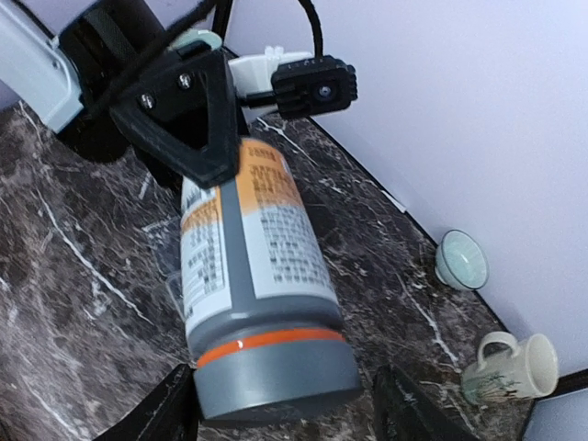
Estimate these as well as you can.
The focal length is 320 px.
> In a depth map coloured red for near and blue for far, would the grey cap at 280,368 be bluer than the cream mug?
No.
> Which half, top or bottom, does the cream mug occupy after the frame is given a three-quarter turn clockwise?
Top.
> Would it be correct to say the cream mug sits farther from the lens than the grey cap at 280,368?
Yes.
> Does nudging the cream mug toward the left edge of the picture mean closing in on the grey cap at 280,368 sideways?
Yes.
